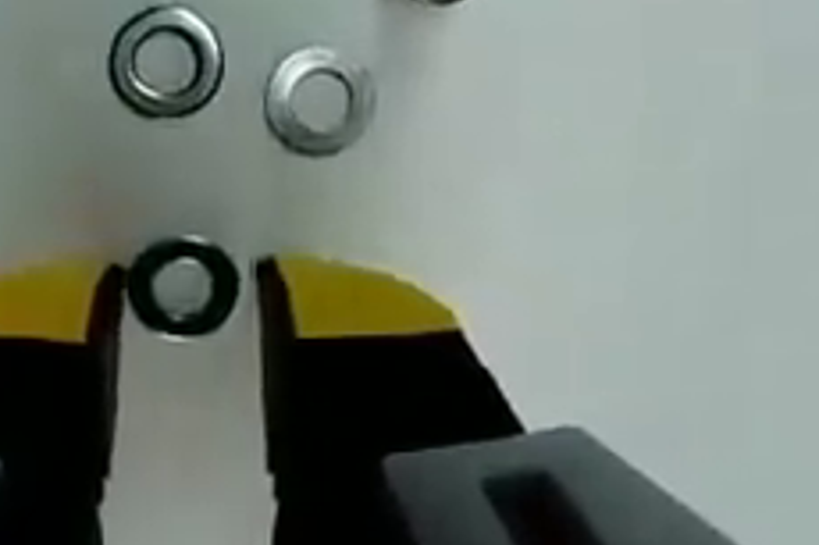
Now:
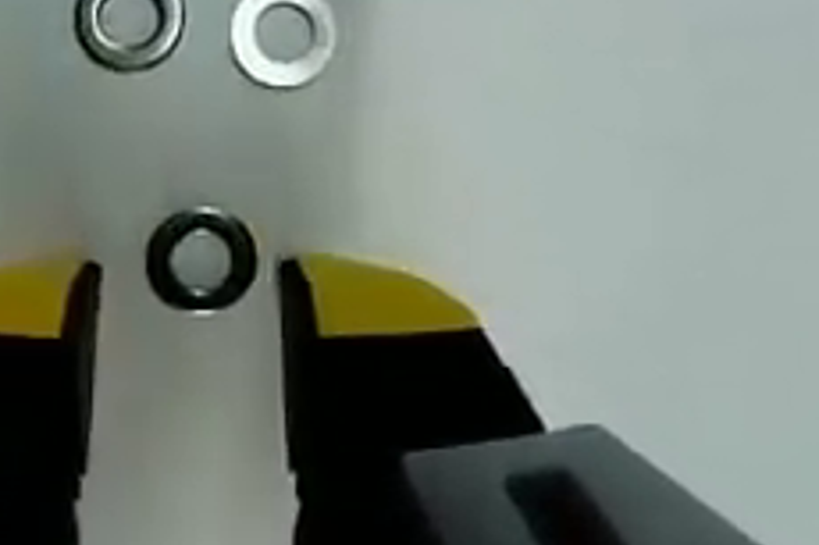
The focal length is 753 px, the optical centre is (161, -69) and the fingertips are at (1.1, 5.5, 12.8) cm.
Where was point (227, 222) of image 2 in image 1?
[210, 250]
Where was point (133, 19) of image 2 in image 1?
[169, 65]
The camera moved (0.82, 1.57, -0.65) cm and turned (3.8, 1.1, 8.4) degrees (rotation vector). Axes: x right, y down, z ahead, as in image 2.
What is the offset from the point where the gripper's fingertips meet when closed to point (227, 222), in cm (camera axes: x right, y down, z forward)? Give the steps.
Same point in image 1: (210, 250)
Lens distortion: too large to triangulate
Depth by eye ≈ 12.7 cm
Right of the camera ≈ 1.2 cm
Down from the camera ≈ 5.2 cm
From the fingertips = (right, down, depth) − fingertips = (1.2, 5.2, 12.7) − (1.1, 5.5, 12.8) = (0.1, -0.3, -0.1) cm
Between the fingers? yes
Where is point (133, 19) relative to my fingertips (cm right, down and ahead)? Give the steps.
Same point in image 1: (169, 65)
Lens distortion: small
Without the rotation = (169, 65) rotated by (-3.8, -1.1, -8.4) degrees = (178, 115)
Disparity in y = 115 − 19 = 96 px
Pixels from centre = 115 − (-69) = 184 px
Depth = (focal length × move down − pixels from centre × move ahead) ÷ disparity = (753 × 1.57 − 184 × (-0.65)) ÷ 96 = (1182.21 − (-119.6)) ÷ 96 = 1301.81 ÷ 96 = 13.6 cm
Right of the camera = (x − centre x) × depth ÷ focal length = (133 − 161) × 13.6 ÷ 753 = -0.5 cm
Down from the camera = (y − centre y) × depth ÷ focal length = (19 − (-69)) × 13.6 ÷ 753 = 1.6 cm
From the fingertips = (right, down, depth) − fingertips = (-0.5, 1.6, 13.6) − (1.1, 5.5, 12.8) = (-1.6, -3.9, 0.8) cm
Between the fingers? no
